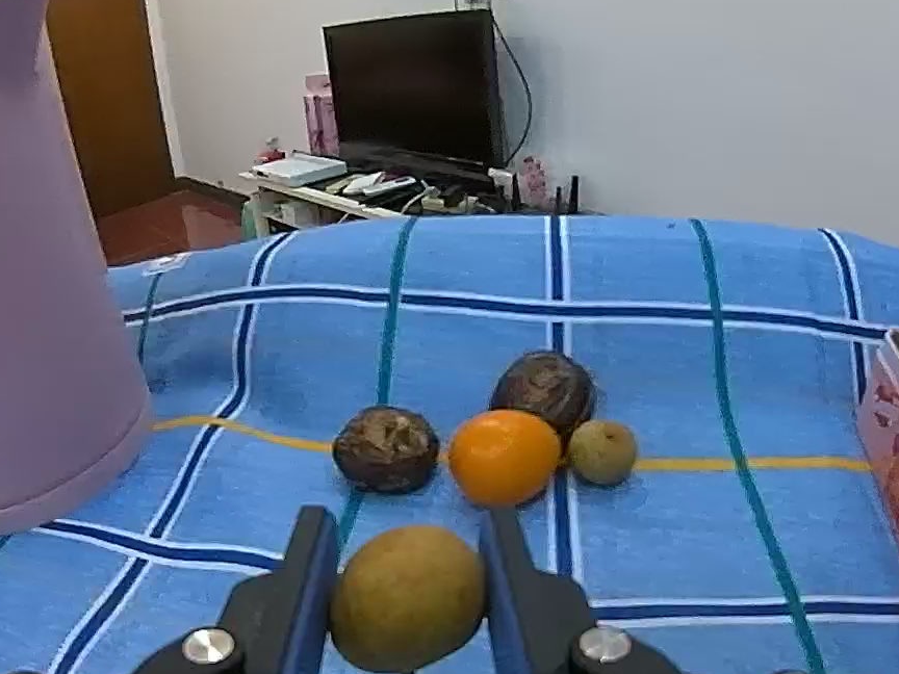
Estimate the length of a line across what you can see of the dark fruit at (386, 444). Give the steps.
Actual size ~ 3.4 cm
Endpoints: (375, 492), (396, 407)
Size in the image = sqrt((396 - 375)**2 + (492 - 407)**2) = 88 px
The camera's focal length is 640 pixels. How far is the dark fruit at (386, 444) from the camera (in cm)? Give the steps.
Depth = focal length * actual size / size in the image = 640 * 3.4 / 88 = 24.7 cm
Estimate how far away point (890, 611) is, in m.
0.158
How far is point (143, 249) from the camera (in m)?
3.229
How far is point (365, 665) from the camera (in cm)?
10.0
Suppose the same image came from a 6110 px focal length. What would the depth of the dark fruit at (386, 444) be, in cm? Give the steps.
Depth = focal length * actual size / size in the image = 6110 * 3.4 / 88 = 236.1 cm
